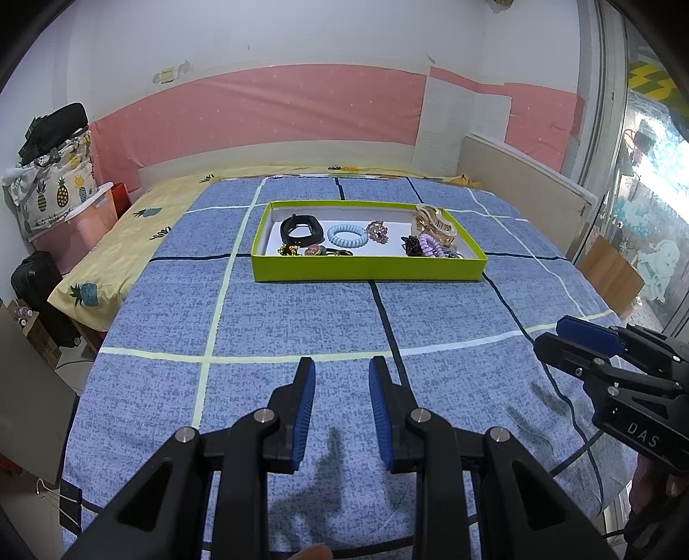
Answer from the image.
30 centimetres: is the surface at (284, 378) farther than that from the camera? No.
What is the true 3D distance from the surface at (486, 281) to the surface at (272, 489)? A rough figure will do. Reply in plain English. Going straight from the surface at (486, 281) to the surface at (272, 489) covers 33 centimetres.
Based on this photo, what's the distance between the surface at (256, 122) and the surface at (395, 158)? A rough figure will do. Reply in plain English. A string stretched from the surface at (256, 122) to the surface at (395, 158) would measure 82 centimetres.
